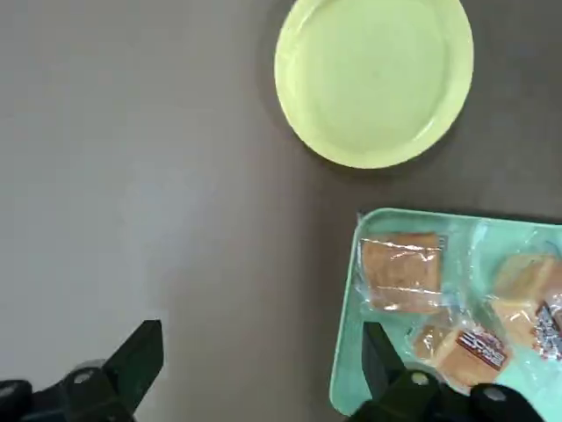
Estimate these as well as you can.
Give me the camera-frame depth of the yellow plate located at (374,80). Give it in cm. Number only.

33.5

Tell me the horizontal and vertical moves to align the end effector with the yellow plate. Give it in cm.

9.6 to the right and 16.0 up

